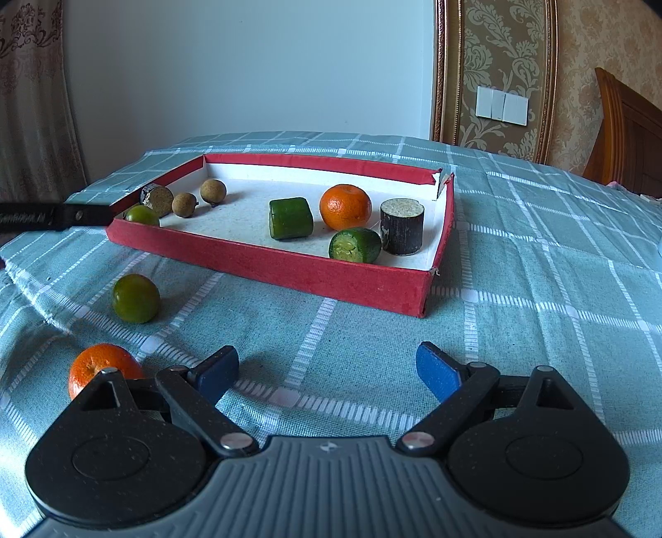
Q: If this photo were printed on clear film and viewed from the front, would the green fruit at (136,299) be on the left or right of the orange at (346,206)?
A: left
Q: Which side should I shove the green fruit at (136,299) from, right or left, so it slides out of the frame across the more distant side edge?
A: left
